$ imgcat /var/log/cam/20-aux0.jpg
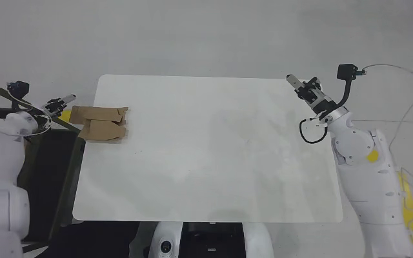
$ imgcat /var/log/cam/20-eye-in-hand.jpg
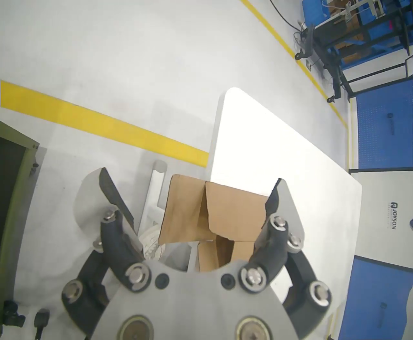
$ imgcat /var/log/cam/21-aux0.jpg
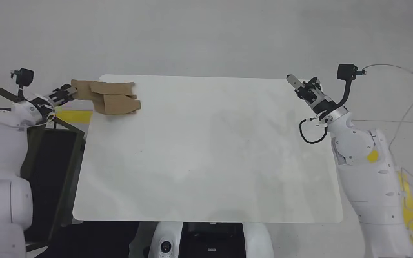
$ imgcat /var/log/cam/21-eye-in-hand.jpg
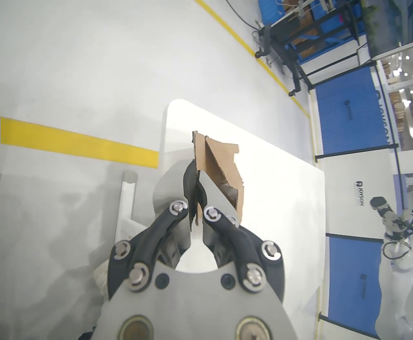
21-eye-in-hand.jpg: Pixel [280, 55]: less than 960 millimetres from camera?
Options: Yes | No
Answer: No
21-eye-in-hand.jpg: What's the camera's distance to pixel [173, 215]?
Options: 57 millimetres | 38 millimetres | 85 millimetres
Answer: 85 millimetres
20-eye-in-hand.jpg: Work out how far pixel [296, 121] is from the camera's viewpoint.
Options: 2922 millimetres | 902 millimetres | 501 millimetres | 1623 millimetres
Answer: 1623 millimetres
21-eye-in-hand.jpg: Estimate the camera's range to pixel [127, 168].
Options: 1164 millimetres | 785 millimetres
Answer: 785 millimetres
